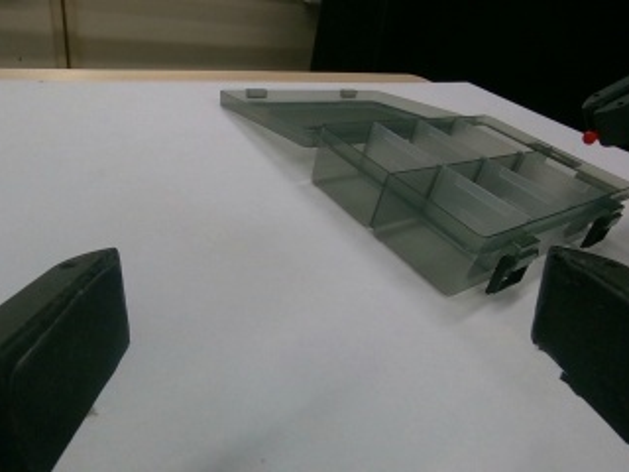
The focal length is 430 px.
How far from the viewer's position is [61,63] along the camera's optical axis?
128.1 centimetres

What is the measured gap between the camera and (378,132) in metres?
0.302

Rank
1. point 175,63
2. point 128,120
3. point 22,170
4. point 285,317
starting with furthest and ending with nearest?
point 175,63 → point 128,120 → point 22,170 → point 285,317

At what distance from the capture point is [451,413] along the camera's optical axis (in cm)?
17.0

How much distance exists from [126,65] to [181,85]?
1.226 metres

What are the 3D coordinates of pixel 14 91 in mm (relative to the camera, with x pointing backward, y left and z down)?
(-309, 229, -110)

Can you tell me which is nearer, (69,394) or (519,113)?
(69,394)

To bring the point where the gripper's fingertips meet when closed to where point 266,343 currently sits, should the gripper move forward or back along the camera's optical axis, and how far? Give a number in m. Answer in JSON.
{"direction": "forward", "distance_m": 0.062}

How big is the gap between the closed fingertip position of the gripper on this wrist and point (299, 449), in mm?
71

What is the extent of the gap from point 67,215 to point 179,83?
0.234 meters

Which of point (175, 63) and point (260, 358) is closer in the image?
point (260, 358)

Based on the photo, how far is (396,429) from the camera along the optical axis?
6.25 inches

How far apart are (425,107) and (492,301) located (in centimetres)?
33.6

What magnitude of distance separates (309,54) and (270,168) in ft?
5.777

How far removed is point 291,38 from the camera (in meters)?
1.783

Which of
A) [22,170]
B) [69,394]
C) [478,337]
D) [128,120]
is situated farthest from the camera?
[128,120]

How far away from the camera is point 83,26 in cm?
126.7

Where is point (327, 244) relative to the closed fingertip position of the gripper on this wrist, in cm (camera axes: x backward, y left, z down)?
(-12.8, -0.5, -0.3)

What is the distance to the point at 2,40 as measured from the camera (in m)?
1.147

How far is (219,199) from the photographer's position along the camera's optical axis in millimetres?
253

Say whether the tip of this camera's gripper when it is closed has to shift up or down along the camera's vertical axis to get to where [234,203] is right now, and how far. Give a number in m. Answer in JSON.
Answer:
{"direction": "up", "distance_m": 0.027}

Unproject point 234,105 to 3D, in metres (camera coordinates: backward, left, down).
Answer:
(-0.369, 0.070, -0.114)

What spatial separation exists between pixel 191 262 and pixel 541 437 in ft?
0.544

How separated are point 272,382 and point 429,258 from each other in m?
0.114

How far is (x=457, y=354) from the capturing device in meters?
0.197

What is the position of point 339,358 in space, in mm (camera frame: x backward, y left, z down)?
(-179, -10, 51)
